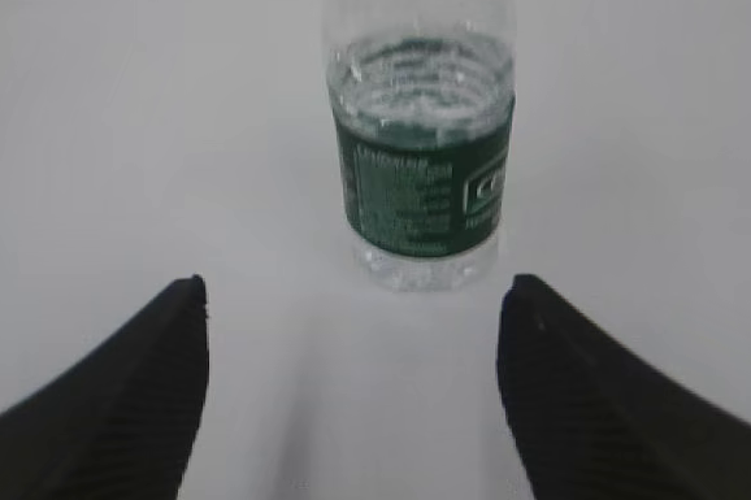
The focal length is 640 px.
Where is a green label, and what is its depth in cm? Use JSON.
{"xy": [416, 201], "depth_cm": 21.8}
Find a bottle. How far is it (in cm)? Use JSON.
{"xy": [419, 33], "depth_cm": 19.6}
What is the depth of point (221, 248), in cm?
28.5
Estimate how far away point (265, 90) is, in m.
0.38
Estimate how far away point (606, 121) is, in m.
0.33
